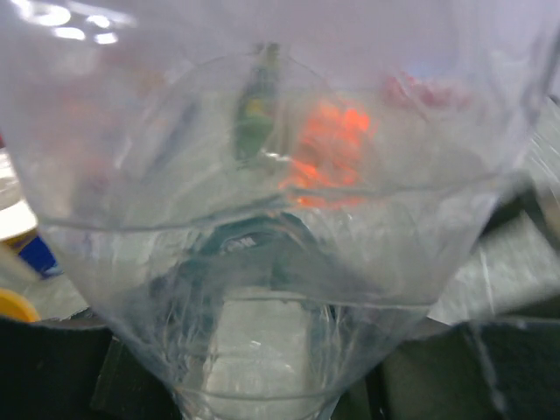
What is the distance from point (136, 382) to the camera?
6.4cm

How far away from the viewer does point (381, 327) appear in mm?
66

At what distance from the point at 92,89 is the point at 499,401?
321 mm

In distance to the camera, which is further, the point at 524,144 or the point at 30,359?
the point at 524,144

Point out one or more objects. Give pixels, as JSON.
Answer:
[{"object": "translucent bottle", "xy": [280, 262]}]

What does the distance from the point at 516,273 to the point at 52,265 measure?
2.001ft

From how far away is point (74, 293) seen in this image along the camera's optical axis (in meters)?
0.383

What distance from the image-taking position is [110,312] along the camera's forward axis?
7.7 centimetres

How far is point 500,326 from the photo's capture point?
0.110 ft

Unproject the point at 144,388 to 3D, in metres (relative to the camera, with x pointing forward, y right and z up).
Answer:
(0.068, -0.027, -0.036)

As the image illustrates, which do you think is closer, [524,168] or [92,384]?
[92,384]

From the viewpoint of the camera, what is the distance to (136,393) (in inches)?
2.64

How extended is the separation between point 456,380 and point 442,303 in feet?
1.544

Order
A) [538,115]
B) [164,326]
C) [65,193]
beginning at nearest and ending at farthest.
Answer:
[164,326]
[65,193]
[538,115]

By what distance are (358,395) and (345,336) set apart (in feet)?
0.042

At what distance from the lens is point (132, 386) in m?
0.064

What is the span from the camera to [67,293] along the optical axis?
38.2 cm

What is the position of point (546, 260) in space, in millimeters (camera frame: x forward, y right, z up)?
(520, 411, -74)
